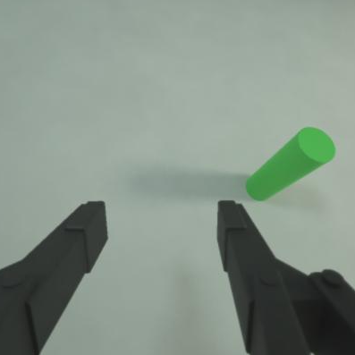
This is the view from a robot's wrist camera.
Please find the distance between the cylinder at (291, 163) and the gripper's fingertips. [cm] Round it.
10 centimeters.
